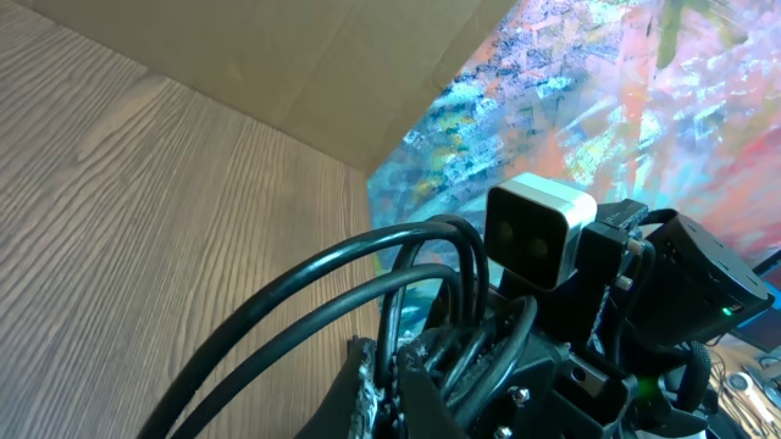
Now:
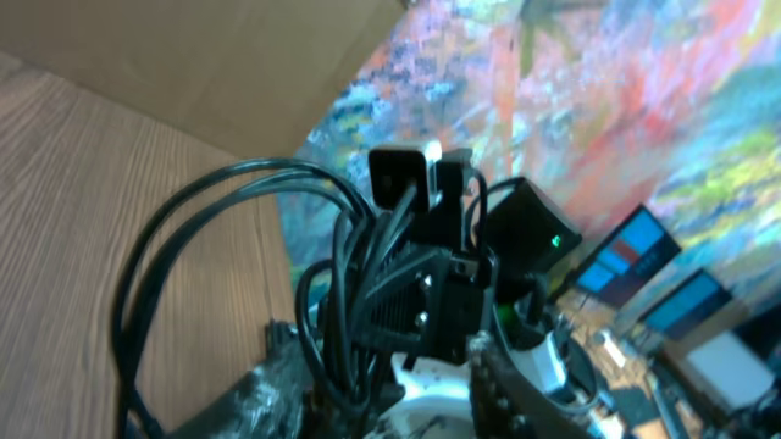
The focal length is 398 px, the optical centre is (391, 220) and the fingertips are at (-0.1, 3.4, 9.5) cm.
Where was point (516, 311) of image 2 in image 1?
[661, 389]
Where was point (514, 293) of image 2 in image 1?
[657, 365]
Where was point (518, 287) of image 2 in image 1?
[663, 358]
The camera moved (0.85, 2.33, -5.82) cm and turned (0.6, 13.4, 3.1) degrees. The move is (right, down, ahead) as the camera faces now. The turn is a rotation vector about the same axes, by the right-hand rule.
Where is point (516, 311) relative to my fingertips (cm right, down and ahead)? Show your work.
Match in image 1: (661, 389)
Lens distortion: small
Without the rotation = (661, 389) rotated by (-0.6, -13.4, -3.1) degrees = (550, 363)
Parallax in y = 363 - 311 = 52 px
Pixels from centre = 363 - 220 = 143 px
Depth = (focal length · move down - pixels from centre · move ahead) / parallax = (398 · 2.33 - 143 · (-5.82)) / 52 = (927.34 - (-832.26)) / 52 = 1759.6 / 52 = 33.8 cm
Right of the camera = (x - centre x) · depth / focal length = (516 - 391) · 33.8 / 398 = 10.6 cm
Down from the camera = (y - centre y) · depth / focal length = (311 - 220) · 33.8 / 398 = 7.7 cm
Offset = (right, down, depth) - fingertips = (10.6, 7.7, 33.8) - (-0.1, 3.4, 9.5) = (10.7, 4.3, 24.3) cm
If I closed now, would that point be between the fingertips? no
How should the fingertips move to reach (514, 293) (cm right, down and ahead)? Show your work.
Match in image 1: (657, 365)
Lens distortion: small
Without the rotation = (657, 365) rotated by (-0.6, -13.4, -3.1) degrees = (546, 342)
Parallax in y = 342 - 293 = 49 px
Pixels from centre = 342 - 220 = 122 px
Depth = (focal length · move down - pixels from centre · move ahead) / parallax = (398 · 2.33 - 122 · (-5.82)) / 49 = (927.34 - (-710.04)) / 49 = 1637.38 / 49 = 33.4 cm
Right of the camera = (x - centre x) · depth / focal length = (514 - 391) · 33.4 / 398 = 10.3 cm
Down from the camera = (y - centre y) · depth / focal length = (293 - 220) · 33.4 / 398 = 6.1 cm
Offset = (right, down, depth) - fingertips = (10.3, 6.1, 33.4) - (-0.1, 3.4, 9.5) = (10.4, 2.7, 23.9) cm
If I closed now, would that point be between the fingertips? no
